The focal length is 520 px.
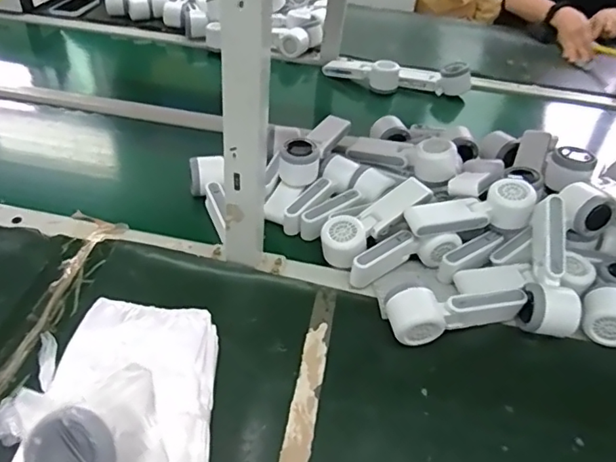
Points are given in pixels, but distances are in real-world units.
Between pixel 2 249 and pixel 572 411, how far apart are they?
713mm

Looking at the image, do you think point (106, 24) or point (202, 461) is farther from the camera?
point (106, 24)

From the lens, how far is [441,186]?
760 mm

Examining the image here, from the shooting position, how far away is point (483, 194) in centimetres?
71.3

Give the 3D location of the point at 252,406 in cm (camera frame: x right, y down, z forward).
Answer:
(-5.7, 18.1, 53.1)

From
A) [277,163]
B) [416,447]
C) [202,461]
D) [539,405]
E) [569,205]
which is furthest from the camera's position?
[277,163]

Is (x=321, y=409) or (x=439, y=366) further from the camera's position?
(x=439, y=366)

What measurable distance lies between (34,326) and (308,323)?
315 millimetres

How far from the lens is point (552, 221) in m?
0.649

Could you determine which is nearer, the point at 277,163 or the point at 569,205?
the point at 569,205

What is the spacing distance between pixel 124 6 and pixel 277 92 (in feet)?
1.514

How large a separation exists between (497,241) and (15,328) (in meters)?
0.606

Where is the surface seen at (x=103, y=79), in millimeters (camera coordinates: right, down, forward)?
(-948, -700, 2342)

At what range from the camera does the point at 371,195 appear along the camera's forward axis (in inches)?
30.00

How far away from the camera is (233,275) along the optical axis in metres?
0.650

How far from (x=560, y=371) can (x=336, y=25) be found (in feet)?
2.734

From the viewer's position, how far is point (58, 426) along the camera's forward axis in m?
0.307

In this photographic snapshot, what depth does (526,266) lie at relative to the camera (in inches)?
26.57

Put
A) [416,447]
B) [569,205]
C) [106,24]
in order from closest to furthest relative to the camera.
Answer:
[416,447] → [569,205] → [106,24]

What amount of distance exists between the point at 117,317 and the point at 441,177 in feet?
1.581

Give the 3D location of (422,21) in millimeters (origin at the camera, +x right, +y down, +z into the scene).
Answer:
(342, -630, 1581)

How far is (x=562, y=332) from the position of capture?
615 mm

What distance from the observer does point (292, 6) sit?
4.277ft
